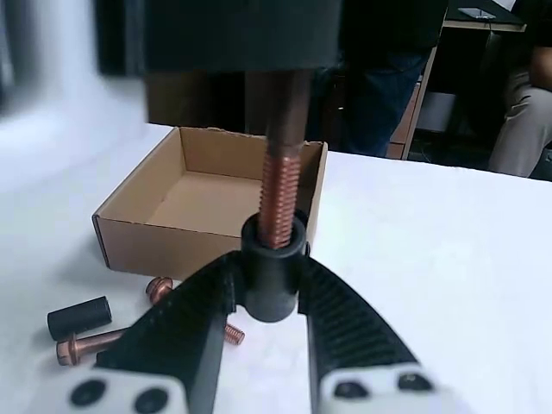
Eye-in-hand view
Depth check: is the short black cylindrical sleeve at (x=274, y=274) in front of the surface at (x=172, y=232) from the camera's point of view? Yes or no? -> Yes.
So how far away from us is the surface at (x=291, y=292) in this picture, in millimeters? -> I'd estimate 128 millimeters.
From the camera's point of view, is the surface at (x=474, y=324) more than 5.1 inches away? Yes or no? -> Yes.
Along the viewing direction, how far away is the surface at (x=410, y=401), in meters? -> I'd estimate 0.072 meters.
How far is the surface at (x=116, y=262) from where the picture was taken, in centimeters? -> 29.3 centimeters.
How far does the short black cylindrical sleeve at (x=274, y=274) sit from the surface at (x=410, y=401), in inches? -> Estimated: 2.2 inches.
